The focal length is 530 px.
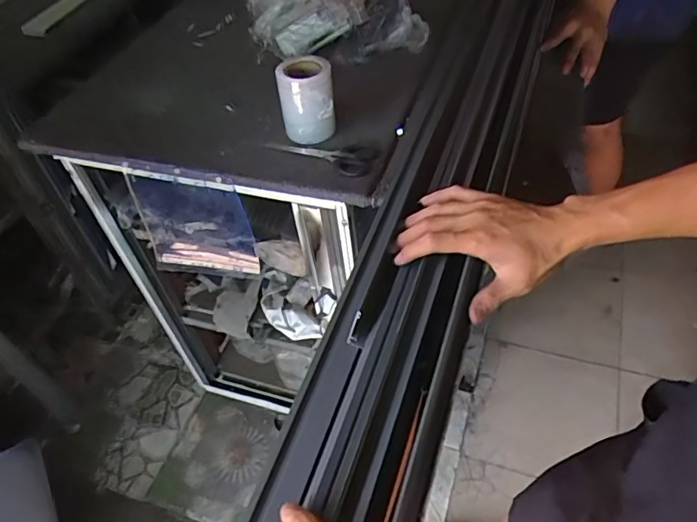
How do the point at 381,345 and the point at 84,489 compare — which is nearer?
the point at 381,345

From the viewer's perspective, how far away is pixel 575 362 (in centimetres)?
168.0

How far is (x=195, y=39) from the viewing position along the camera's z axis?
40.15 inches

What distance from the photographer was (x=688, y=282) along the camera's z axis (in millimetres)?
1716

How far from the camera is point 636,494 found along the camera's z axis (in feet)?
1.237

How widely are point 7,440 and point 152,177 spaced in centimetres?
119.8

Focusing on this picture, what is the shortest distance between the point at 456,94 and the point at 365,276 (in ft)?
1.086

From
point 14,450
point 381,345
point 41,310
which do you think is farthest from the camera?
point 41,310

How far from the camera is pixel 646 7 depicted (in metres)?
1.218

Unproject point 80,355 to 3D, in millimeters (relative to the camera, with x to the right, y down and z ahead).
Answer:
(-859, 304, 1711)

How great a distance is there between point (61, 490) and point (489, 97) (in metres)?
1.521

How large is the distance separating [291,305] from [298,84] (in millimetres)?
570

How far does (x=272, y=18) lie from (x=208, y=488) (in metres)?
1.227

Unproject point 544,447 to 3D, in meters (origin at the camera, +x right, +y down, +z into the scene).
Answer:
(0.556, 0.529, 1.511)

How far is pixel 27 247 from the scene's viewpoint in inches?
58.16

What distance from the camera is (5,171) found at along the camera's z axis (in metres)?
1.268

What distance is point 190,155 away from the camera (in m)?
0.750

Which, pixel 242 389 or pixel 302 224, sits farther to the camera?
pixel 242 389

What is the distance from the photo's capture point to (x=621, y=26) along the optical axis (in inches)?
47.90

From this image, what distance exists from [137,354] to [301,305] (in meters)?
0.782

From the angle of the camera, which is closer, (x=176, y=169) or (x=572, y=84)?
(x=176, y=169)

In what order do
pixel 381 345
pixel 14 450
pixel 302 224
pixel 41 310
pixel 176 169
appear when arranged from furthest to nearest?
pixel 41 310 → pixel 14 450 → pixel 302 224 → pixel 176 169 → pixel 381 345

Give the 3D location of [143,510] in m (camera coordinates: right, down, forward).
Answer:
(-0.570, 0.695, 1.486)
